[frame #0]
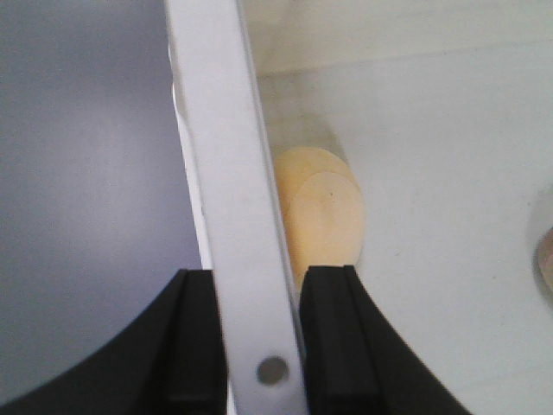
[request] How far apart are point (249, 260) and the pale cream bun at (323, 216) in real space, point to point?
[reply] about 15.1 cm
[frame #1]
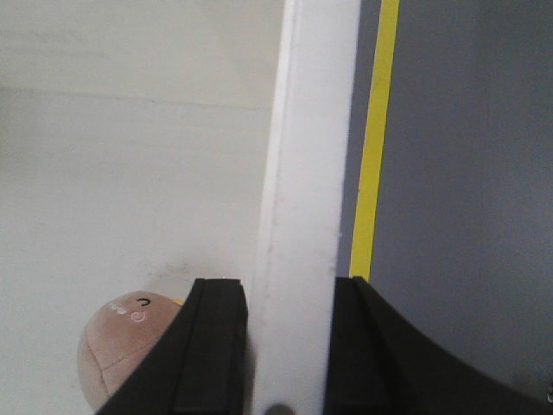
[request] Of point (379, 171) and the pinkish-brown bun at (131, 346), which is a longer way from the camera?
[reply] point (379, 171)
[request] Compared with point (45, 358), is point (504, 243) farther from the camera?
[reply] yes
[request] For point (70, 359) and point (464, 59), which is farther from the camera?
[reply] point (464, 59)
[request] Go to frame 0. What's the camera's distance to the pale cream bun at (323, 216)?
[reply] about 23.3 cm
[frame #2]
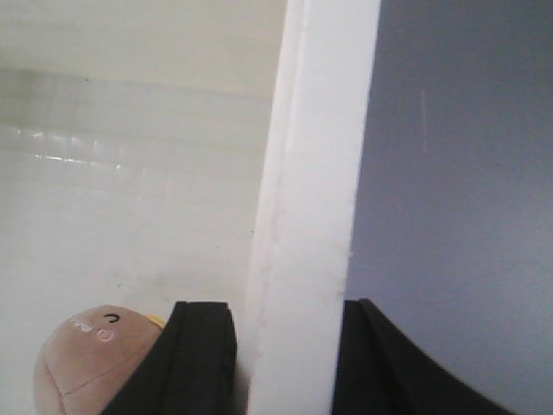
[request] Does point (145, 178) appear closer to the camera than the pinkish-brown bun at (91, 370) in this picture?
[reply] no
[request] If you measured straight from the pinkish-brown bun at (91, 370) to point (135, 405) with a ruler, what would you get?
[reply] about 18.5 cm
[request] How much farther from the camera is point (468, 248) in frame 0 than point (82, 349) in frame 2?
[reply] 7.8 cm
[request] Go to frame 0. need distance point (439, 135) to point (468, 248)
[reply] about 9.0 cm
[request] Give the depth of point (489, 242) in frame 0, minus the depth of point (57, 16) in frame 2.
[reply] 6.4 cm
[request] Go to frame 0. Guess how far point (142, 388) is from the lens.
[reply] about 6.5 cm
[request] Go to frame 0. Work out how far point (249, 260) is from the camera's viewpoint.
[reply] about 8.6 cm
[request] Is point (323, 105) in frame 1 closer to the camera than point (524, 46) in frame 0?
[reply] yes
